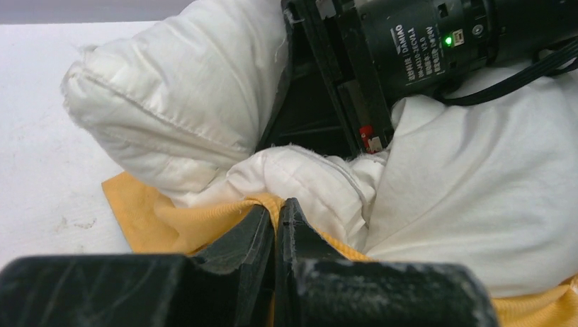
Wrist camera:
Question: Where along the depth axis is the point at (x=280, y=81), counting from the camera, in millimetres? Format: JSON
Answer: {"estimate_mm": 208}

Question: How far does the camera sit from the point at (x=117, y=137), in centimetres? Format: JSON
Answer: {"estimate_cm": 18.3}

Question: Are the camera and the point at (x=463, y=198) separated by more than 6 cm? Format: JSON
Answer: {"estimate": true}

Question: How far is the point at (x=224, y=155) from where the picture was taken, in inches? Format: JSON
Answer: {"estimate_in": 8.1}

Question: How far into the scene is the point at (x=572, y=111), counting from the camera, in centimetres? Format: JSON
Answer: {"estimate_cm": 15.9}

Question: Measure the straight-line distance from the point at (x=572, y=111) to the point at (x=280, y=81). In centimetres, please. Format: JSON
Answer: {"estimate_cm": 16.4}

